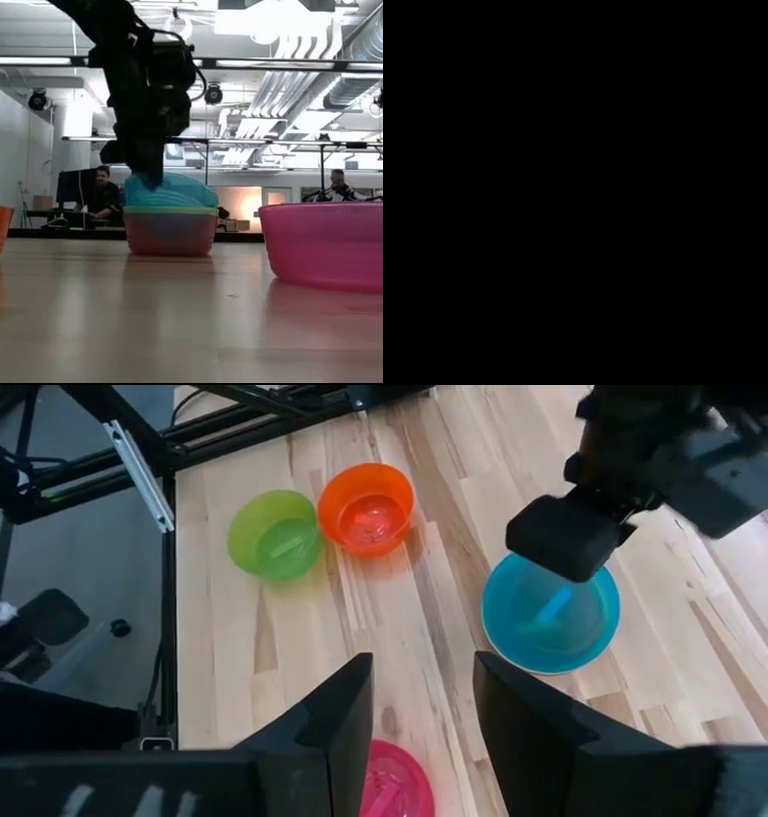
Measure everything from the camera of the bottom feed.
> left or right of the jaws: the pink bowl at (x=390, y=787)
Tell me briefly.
The pink bowl at (x=390, y=787)? left.
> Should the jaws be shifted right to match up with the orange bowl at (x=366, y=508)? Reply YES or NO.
NO
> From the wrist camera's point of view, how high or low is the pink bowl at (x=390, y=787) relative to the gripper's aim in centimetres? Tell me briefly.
Roughly 25 cm down.
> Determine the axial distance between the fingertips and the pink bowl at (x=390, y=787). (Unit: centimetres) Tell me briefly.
20 cm.
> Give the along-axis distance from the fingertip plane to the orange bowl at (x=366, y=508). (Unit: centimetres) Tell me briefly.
Approximately 42 cm.
